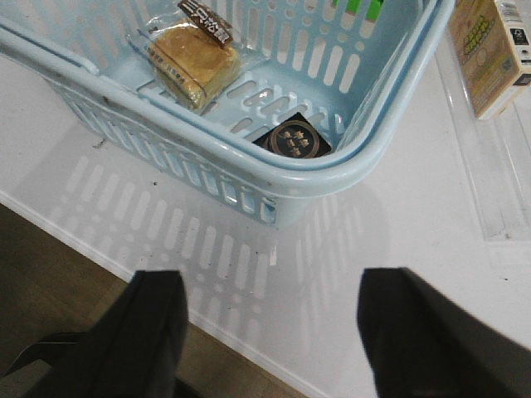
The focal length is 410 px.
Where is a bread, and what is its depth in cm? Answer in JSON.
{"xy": [194, 66], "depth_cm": 41.4}
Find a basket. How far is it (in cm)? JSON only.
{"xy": [345, 70], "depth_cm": 41.5}
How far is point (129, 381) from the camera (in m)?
0.073
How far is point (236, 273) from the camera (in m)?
0.387
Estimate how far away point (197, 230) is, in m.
0.401
